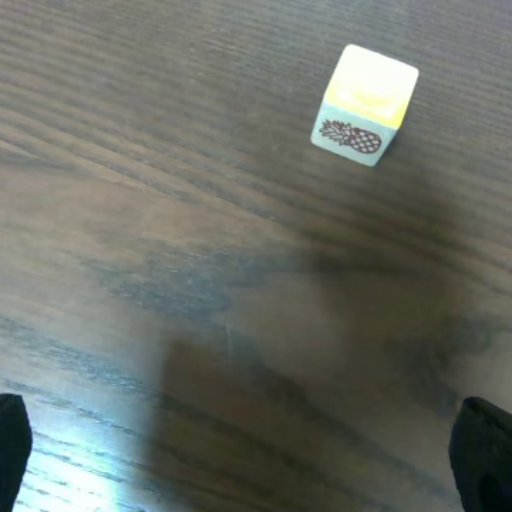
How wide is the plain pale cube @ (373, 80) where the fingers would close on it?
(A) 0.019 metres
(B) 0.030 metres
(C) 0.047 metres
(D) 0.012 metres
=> B
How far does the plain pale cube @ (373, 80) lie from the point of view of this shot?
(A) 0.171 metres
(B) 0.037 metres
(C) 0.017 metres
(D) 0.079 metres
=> A
